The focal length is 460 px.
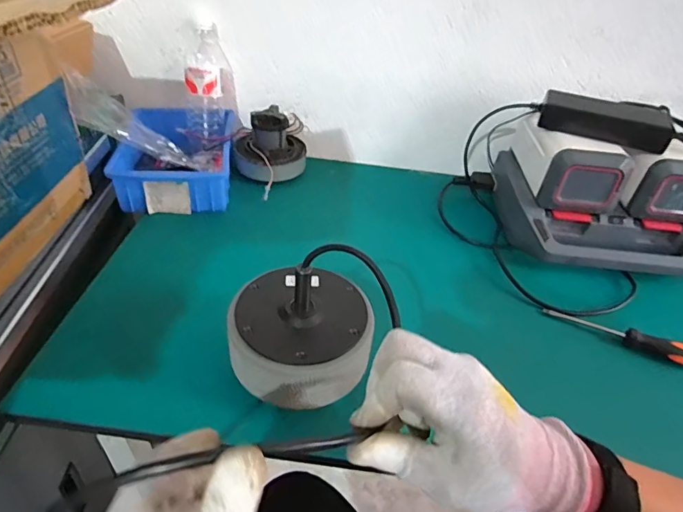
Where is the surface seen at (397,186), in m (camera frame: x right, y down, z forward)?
(0.100, -0.124, 0.830)

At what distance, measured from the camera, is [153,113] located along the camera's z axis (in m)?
0.815

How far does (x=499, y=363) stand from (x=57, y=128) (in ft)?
1.877

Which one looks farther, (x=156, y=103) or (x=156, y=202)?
(x=156, y=103)

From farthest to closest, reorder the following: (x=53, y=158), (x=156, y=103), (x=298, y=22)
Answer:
(x=156, y=103) → (x=298, y=22) → (x=53, y=158)

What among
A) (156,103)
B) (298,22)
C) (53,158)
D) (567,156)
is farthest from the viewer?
(156,103)

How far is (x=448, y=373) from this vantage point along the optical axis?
0.866ft

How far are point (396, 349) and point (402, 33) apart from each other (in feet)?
2.150

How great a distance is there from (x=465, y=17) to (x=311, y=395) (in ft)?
2.113

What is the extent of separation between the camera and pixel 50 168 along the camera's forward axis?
441mm

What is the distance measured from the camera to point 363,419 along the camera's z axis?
26.9 cm

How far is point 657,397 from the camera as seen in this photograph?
0.570 m

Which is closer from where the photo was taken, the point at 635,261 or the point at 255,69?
the point at 635,261

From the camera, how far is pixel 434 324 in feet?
2.038

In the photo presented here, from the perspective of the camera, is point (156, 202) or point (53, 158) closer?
point (53, 158)

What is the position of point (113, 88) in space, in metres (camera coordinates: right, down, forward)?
(-0.423, -0.311, 0.857)

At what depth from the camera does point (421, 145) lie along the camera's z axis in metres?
0.886

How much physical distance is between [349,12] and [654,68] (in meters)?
0.531

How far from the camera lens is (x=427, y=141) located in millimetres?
881

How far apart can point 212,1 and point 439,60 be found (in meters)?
0.391

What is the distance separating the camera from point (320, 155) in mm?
911

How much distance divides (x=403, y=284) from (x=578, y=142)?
1.071ft

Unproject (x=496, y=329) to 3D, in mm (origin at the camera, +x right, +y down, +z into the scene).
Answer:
(206, 98, 618)
